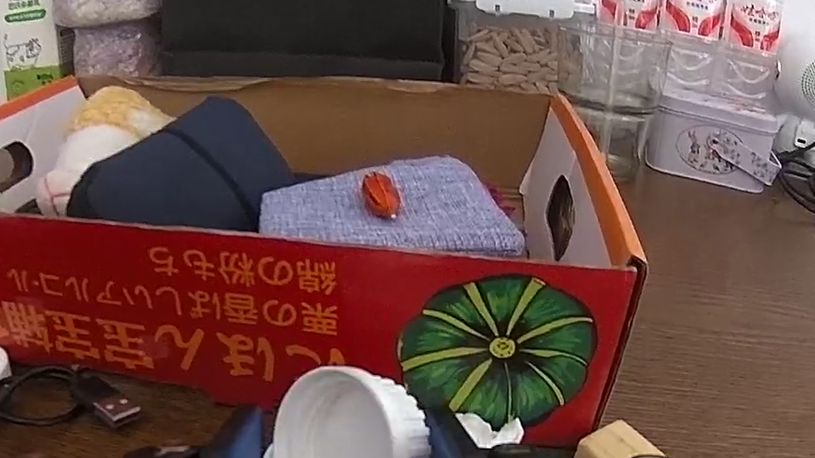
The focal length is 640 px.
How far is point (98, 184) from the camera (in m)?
0.217
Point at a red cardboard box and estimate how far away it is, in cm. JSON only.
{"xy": [229, 315], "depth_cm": 19.9}
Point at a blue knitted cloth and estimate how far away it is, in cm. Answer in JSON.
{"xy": [450, 210], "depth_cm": 25.4}
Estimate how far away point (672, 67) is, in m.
0.498
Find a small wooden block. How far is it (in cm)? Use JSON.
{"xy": [613, 444], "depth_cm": 18.8}
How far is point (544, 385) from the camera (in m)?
0.190
